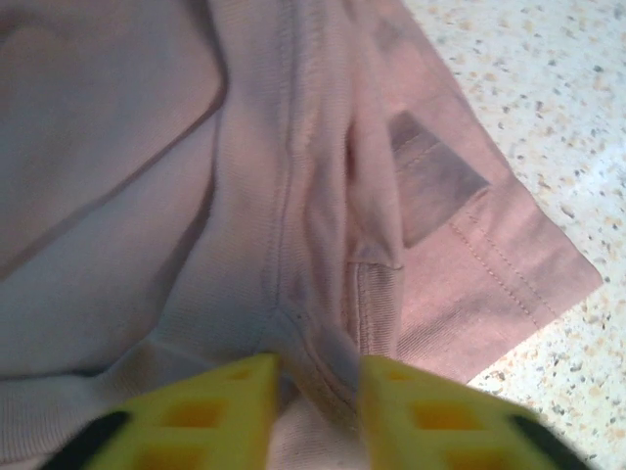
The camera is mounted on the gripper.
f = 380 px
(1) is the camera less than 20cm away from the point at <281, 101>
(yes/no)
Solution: yes
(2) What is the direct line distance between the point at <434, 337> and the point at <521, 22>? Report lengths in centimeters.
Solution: That's roughly 11.5cm.
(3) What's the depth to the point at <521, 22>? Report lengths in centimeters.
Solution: Depth: 13.2cm.
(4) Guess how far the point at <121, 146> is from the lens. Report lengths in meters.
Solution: That's 0.105m.
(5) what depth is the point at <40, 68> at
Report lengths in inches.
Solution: 4.1in.
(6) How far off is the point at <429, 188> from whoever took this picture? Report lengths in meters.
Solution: Estimated at 0.115m.
